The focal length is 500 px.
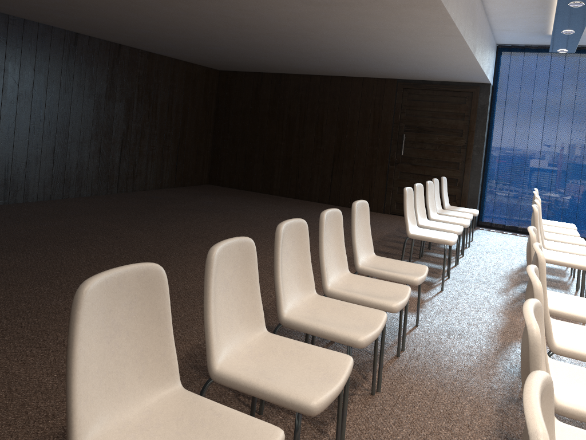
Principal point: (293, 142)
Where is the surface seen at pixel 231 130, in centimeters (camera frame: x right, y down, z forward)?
(-130, -26, 1057)

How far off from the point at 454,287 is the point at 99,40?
20.3ft

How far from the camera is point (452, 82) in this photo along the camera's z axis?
8677 millimetres

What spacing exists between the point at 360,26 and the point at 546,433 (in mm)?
4454

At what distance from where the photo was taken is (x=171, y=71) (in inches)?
368

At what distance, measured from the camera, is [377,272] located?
3.40 meters

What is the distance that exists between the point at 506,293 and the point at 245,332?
3601mm

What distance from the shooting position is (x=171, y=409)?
5.16 feet

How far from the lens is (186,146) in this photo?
32.7ft

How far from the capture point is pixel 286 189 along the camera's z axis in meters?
9.99

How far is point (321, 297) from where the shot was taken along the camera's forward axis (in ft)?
9.02

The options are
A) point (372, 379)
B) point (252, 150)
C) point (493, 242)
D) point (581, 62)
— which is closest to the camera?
point (372, 379)

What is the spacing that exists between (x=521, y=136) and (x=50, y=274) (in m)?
7.32

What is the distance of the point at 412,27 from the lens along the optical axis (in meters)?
4.83

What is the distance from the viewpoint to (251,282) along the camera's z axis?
2.18m

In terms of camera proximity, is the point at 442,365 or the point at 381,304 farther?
the point at 442,365

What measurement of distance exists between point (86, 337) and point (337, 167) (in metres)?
8.26

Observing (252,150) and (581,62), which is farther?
(252,150)

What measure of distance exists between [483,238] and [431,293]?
346 cm

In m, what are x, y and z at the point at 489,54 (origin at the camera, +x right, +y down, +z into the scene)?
(3.00, -1.35, 7.65)

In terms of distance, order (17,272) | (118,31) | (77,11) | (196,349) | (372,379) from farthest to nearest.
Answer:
(118,31) → (77,11) → (17,272) → (196,349) → (372,379)

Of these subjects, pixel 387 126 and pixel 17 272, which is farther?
pixel 387 126

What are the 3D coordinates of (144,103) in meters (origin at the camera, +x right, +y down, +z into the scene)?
(-2.60, -0.67, 8.79)
